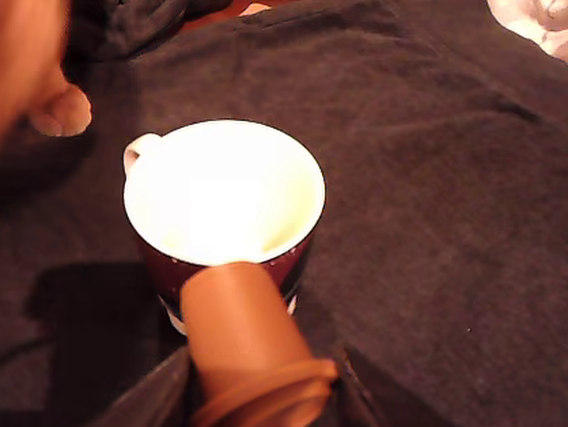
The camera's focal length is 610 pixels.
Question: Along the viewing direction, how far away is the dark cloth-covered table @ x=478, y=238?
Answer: The depth is 33.7 cm.

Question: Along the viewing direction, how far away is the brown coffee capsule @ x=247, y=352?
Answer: The depth is 11.6 cm.

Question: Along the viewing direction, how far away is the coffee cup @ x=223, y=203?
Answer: The depth is 29.2 cm.

